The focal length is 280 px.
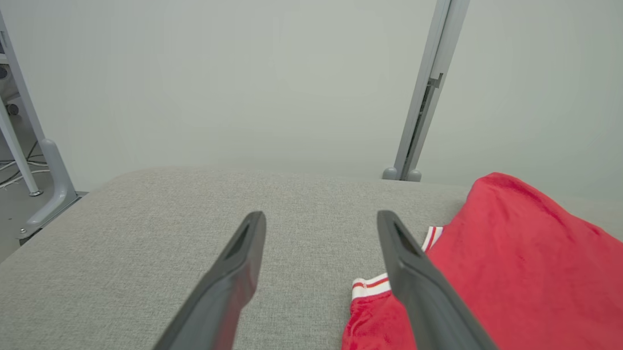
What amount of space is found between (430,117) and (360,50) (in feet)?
0.82

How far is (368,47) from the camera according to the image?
0.67 metres

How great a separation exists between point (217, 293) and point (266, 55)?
68.8 cm

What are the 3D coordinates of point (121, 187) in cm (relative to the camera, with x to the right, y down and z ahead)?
(-26.0, 1.8, 39.6)

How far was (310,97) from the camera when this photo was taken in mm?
720

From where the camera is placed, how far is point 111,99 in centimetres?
73.5

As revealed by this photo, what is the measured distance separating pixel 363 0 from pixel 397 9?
3.04 inches

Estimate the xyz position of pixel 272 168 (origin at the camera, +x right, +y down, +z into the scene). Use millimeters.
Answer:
(-109, -19, 814)

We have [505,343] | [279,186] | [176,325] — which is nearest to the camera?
[176,325]

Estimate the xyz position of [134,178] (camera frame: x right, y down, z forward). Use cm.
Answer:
(-25.5, 0.6, 41.7)

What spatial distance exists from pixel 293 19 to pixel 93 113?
0.57 metres

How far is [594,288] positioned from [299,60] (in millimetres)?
656

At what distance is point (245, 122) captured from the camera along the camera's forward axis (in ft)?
2.48

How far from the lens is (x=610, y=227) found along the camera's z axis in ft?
1.23

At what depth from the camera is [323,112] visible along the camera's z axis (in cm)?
73.6

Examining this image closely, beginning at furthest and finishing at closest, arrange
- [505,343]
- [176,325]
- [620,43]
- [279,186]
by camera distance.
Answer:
[620,43] → [279,186] → [505,343] → [176,325]

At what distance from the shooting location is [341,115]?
73.8 cm

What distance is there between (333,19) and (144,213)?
55.3 cm

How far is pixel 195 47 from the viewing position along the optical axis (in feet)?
2.21

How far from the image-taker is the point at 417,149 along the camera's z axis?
0.77 meters

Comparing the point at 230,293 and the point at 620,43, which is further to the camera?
the point at 620,43

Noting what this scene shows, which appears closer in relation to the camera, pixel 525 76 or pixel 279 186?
pixel 279 186
